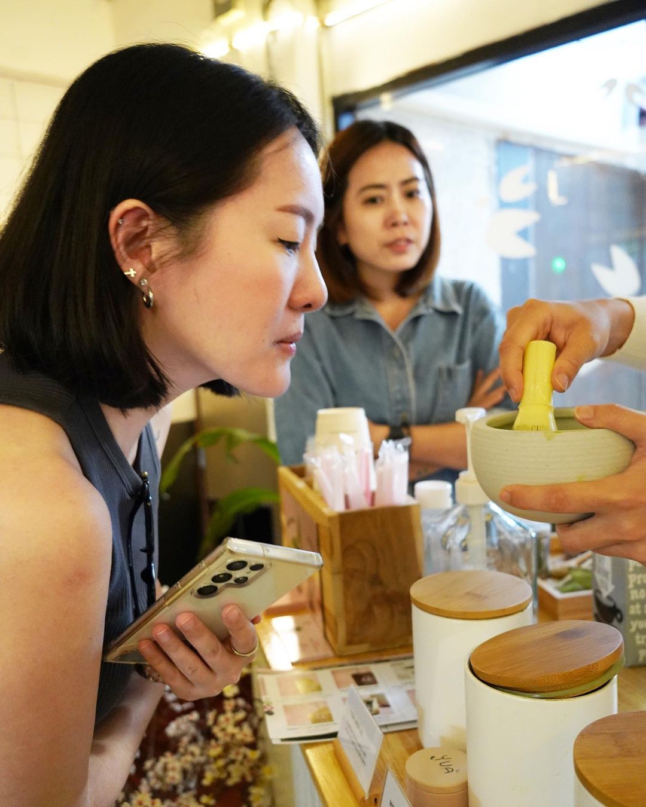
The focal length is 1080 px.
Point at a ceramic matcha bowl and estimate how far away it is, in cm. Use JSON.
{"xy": [544, 457], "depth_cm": 72.5}
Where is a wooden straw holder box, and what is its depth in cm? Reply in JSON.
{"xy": [355, 564], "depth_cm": 100.3}
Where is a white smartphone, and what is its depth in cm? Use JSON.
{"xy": [221, 588], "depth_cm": 79.1}
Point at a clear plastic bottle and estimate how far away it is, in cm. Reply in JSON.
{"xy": [484, 527], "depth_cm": 96.8}
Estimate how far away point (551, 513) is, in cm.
73.2
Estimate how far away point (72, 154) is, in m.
0.847
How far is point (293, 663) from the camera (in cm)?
101.1
